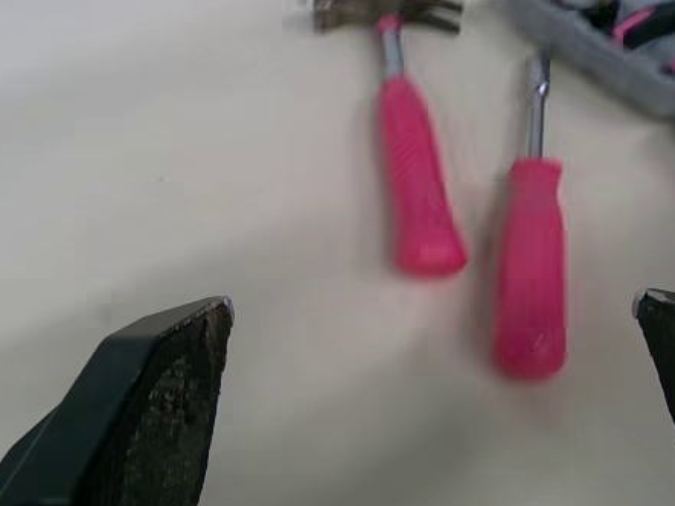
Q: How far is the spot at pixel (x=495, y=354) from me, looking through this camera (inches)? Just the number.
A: 6.2
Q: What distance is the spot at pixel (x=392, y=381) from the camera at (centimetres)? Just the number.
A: 16.0
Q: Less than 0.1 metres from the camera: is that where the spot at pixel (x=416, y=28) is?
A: No
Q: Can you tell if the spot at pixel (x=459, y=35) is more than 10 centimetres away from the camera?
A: Yes
